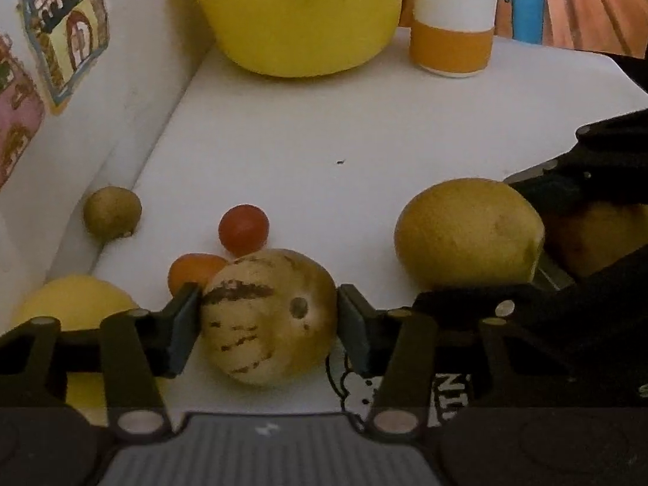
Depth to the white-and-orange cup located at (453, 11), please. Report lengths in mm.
about 319mm

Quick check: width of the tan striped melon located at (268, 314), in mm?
about 43mm

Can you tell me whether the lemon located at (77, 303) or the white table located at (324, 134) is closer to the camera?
the lemon

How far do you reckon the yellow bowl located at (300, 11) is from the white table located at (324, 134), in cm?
about 8.9cm

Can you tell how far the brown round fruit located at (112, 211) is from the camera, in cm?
about 21.1cm

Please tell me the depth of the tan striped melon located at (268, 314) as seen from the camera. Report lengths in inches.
about 5.2in

